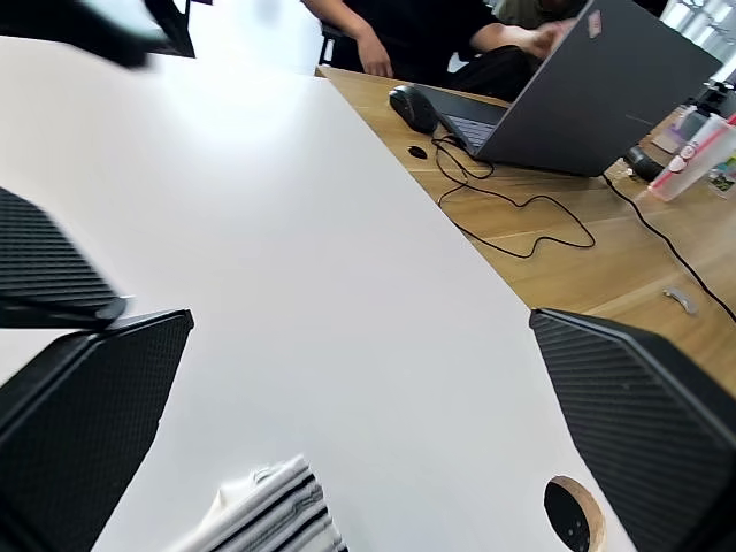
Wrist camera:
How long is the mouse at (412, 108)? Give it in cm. 9.6 centimeters.
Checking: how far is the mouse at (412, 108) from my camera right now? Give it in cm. 53.0 centimeters.
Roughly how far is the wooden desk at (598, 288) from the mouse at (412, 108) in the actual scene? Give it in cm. 36.5 centimeters.
